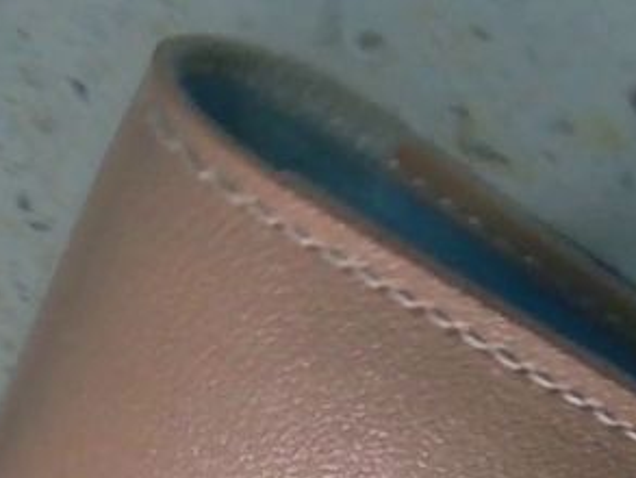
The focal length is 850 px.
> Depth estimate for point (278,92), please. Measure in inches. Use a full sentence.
The camera sees point (278,92) at a depth of 3.2 in.
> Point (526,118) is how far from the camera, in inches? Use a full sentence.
The camera sees point (526,118) at a depth of 3.0 in.
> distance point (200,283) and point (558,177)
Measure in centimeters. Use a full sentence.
The actual distance between point (200,283) and point (558,177) is close to 3.4 cm.
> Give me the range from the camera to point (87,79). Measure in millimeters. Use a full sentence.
The camera sees point (87,79) at a depth of 86 mm.
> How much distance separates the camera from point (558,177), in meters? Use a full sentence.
Relative to the camera, point (558,177) sits at a depth of 0.078 m.
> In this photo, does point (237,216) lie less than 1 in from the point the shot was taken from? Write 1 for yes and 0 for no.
0
